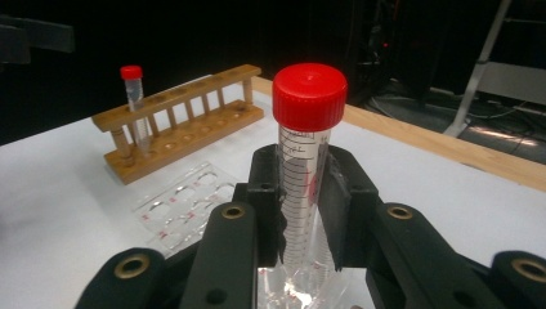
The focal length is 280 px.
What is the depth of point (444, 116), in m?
1.698
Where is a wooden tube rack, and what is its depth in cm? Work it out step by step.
Position in the image: (189, 134)
Opposite edges: (116, 147), (251, 100)
Apparent size = sqrt((251 - 116)^2 + (147 - 100)^2) = 143 px
Actual size: about 21.6 cm
Depth = focal length * actual size / apparent size = 280 * 21.6 / 143 = 42.3 cm
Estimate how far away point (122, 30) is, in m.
0.953
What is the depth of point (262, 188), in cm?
7.3
